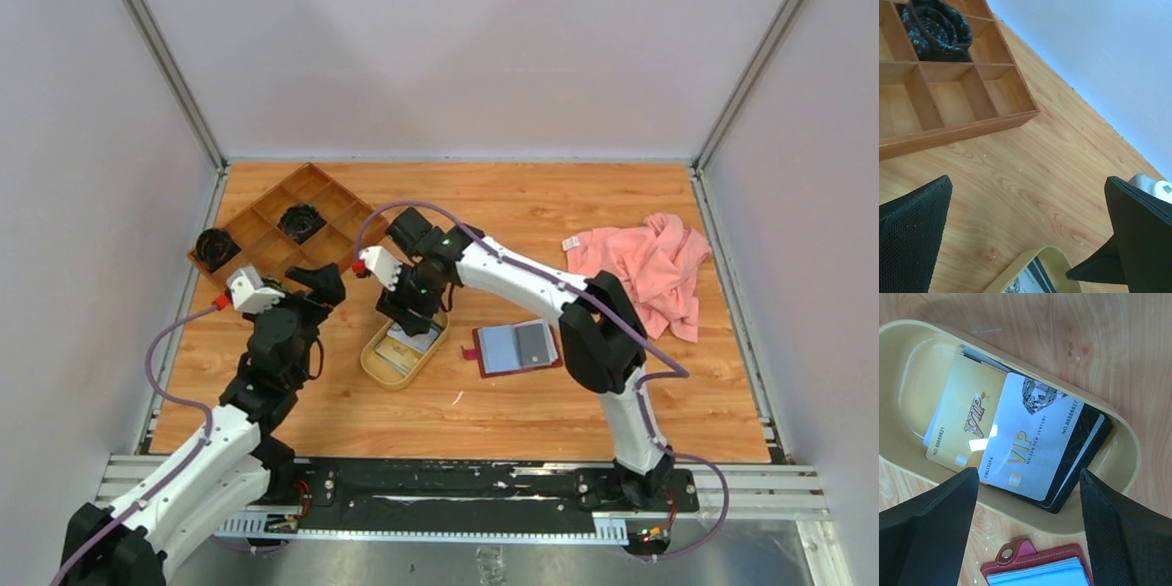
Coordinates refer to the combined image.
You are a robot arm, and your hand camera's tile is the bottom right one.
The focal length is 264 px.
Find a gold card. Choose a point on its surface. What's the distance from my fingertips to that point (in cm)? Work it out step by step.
Where the fingertips would meet: at (1026, 472), depth ≈ 14.9 cm
Gold card: at (963, 418), depth ≈ 19.0 cm
Ahead = object depth − fingertip depth = 19.0 − 14.9 = 4.1 cm
Right of the fingertips ≈ -4.7 cm
Down from the fingertips ≈ -3.4 cm
Straight-line distance = √(ahead² + right² + down²) = √(4.1² + (-4.7)² + (-3.4)²) = 7.1 cm
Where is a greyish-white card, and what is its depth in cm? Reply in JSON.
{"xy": [1033, 436], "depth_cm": 18.5}
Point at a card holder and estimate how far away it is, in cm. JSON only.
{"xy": [1036, 570], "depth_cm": 24.8}
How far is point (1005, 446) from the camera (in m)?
0.189
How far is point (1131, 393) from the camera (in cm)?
19.5
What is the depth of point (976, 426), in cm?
19.0
